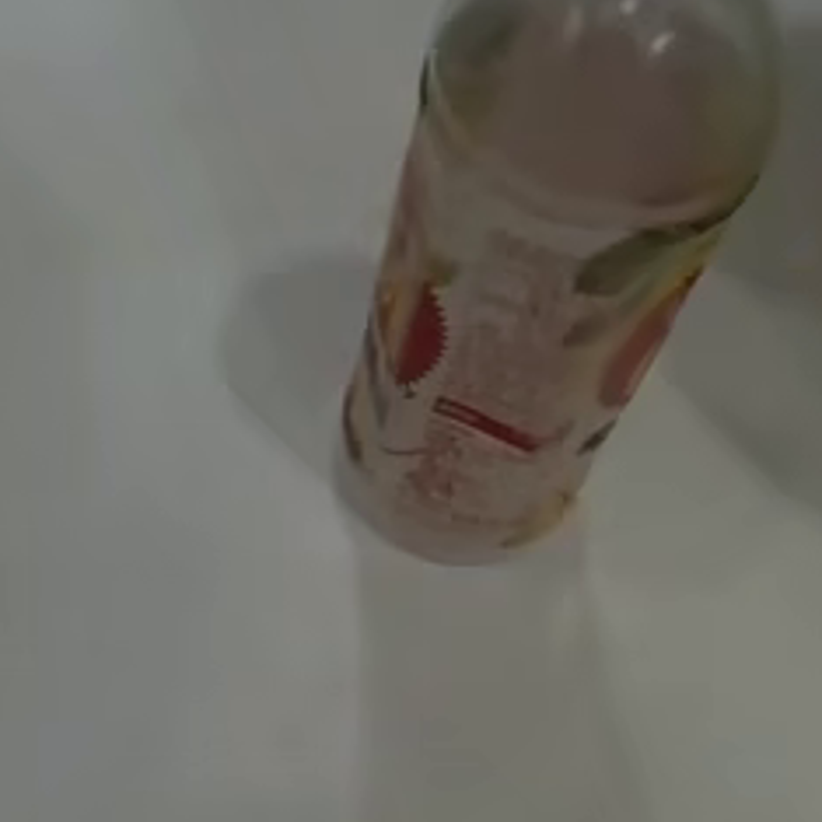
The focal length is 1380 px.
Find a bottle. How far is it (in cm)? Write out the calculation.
Pixel: (596, 113)
Edges: (420, 100), (754, 179)
Apparent span = √((754 - 420)² + (179 - 100)²) = 343 px
Physical span ≈ 6.3 cm
Depth = focal length · physical span / apparent span = 1380 · 6.3 / 343 = 25.3 cm
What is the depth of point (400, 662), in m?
0.358
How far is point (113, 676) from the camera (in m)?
0.346
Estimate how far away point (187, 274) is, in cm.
41.0
